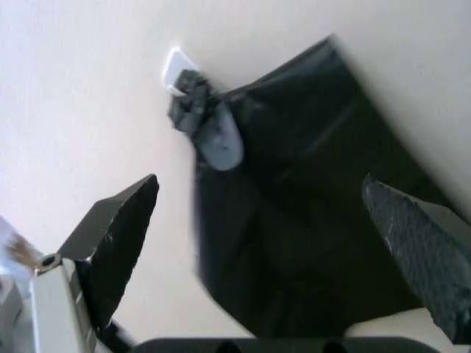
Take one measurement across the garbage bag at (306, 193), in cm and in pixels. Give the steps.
Actual size ≈ 27.1 cm
Edges: (195, 226), (415, 162)
Size in pixels = sqrt((415 - 195)^2 + (226 - 162)^2) = 229 px
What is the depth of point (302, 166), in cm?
30.2
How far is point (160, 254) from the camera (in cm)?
51.5
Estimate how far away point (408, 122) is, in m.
0.29
